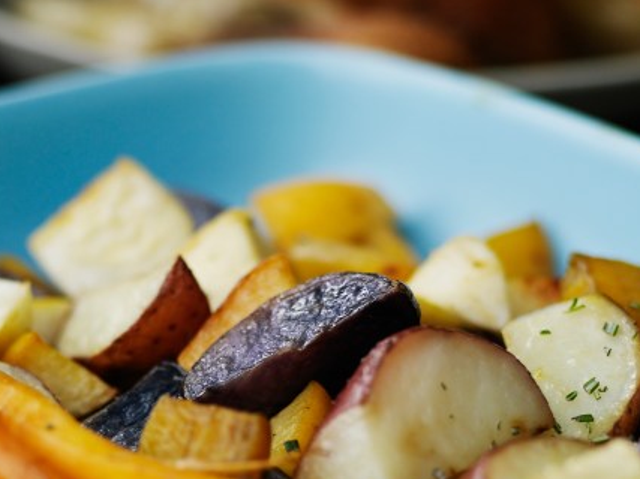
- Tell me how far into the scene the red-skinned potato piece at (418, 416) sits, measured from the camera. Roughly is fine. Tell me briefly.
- About 48 cm from the camera.
